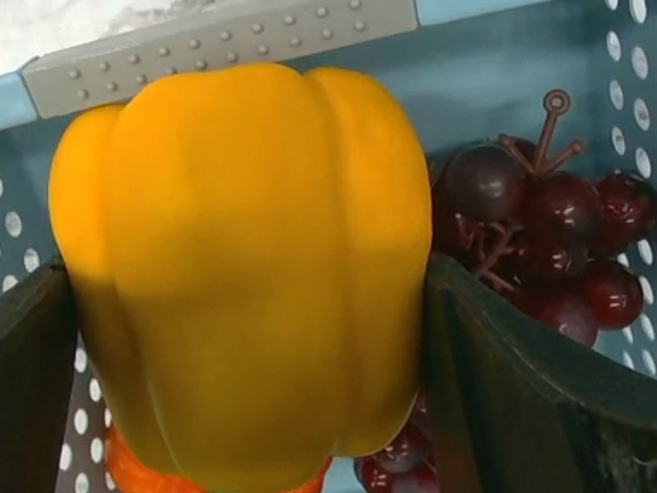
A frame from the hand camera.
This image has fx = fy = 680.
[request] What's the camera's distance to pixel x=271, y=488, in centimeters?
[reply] 14
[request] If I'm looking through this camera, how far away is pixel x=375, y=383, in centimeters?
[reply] 14
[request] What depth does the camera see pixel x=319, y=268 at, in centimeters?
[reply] 12
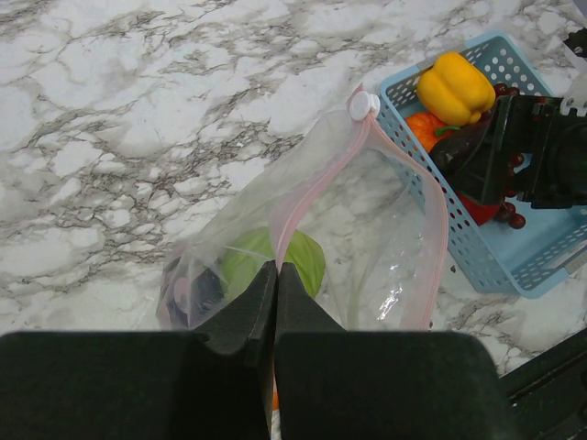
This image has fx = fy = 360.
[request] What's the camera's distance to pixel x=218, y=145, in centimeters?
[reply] 47
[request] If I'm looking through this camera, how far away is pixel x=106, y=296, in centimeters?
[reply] 40
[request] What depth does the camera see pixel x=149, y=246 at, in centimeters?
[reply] 42
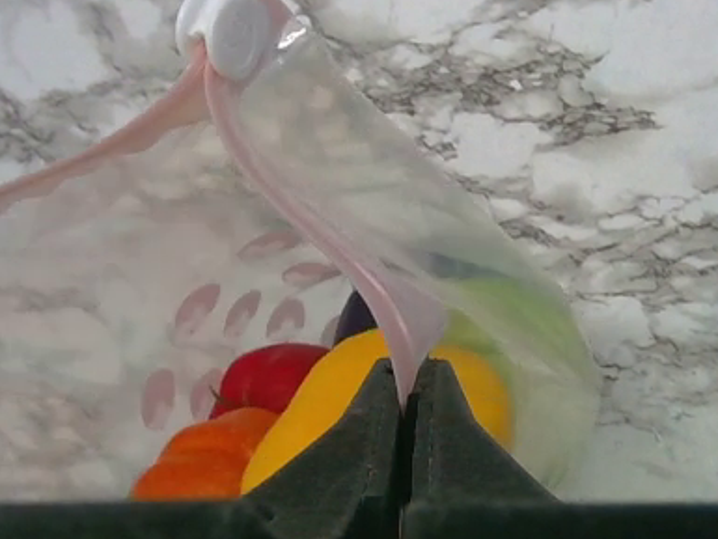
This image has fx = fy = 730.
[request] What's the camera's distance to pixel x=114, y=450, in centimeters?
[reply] 51
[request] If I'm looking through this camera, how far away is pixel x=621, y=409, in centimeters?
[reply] 39
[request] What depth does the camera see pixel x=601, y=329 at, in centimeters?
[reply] 40
